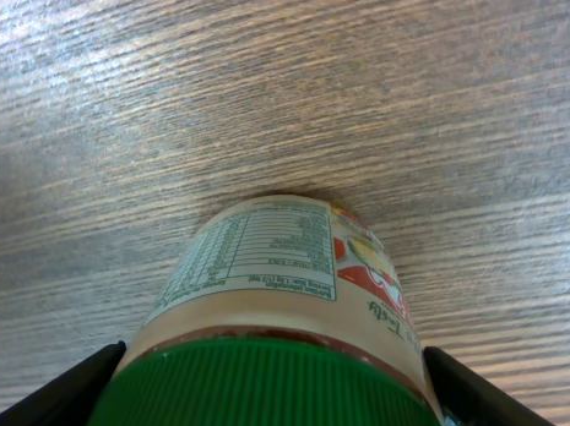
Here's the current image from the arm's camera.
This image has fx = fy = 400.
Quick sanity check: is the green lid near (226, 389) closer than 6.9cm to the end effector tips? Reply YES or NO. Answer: YES
